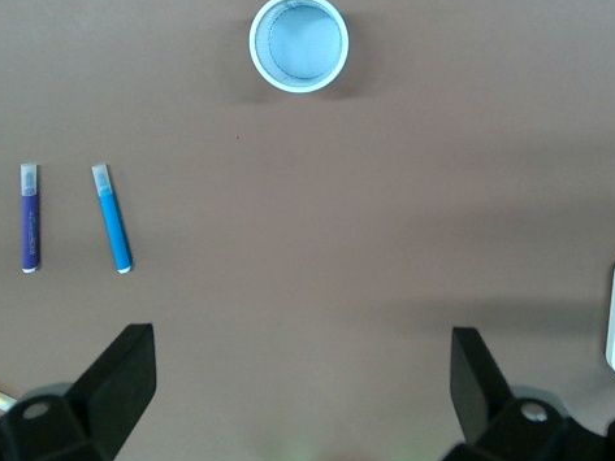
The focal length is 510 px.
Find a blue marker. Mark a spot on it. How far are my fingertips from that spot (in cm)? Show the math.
Where the fingertips would meet: pixel (309, 339), depth ≈ 16.4 cm
Blue marker: pixel (100, 173), depth ≈ 57.5 cm
Ahead = object depth − fingertip depth = 57.5 − 16.4 = 41.1 cm
Right of the fingertips ≈ -26.7 cm
Down from the fingertips ≈ -4.0 cm
Straight-line distance = √(ahead² + right² + down²) = √(41.1² + (-26.7)² + (-4.0)²) = 49.2 cm
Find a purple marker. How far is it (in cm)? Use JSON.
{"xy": [29, 168], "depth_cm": 57.0}
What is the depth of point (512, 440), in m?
0.10
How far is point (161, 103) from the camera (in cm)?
56.2
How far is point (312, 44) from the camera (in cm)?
54.8
